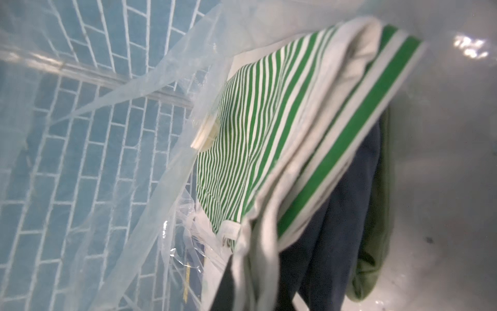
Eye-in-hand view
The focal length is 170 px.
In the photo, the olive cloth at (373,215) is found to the right of the gripper.
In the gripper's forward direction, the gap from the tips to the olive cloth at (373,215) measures 0.023m.
